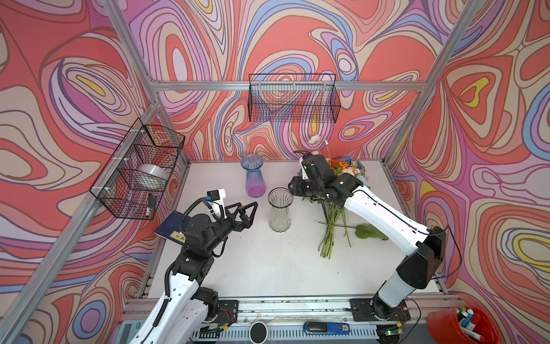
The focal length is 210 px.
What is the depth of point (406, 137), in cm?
110.5
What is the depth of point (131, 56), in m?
0.81
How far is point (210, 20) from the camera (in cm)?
77.2
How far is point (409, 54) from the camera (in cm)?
86.2
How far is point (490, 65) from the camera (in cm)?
67.5
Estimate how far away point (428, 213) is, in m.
0.94
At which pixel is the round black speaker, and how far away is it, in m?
(258, 331), 0.663 m
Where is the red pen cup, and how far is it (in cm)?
(464, 324), 66.6 cm
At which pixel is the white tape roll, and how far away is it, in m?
(152, 177), 0.713 m
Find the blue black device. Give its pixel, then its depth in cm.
(312, 328), 66.5 cm
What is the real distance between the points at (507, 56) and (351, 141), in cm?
63.7
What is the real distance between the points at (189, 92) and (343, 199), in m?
0.84
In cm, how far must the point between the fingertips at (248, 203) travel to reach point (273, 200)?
14.9
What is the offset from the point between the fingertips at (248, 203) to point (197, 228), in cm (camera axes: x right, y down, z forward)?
-10.4, 4.2, -18.7
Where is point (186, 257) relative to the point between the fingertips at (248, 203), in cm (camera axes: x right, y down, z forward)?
-13.7, 12.3, -17.1
